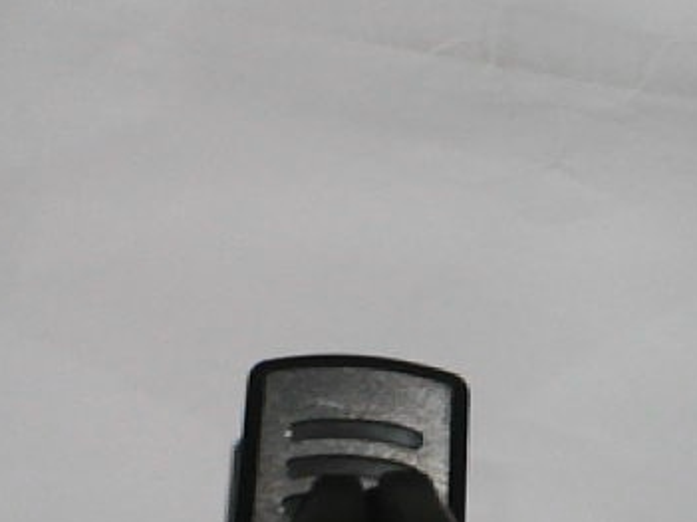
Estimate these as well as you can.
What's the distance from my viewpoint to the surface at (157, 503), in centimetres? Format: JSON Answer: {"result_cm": 19.9}
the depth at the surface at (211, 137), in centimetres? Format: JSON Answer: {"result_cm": 23.7}
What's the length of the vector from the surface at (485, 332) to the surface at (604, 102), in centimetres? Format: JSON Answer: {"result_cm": 6.8}
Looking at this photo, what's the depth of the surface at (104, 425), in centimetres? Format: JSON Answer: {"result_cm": 20.7}
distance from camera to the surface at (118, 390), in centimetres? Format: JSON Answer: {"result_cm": 21.0}
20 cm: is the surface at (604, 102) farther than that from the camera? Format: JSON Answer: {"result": true}
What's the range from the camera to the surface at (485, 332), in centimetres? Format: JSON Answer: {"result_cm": 21.3}
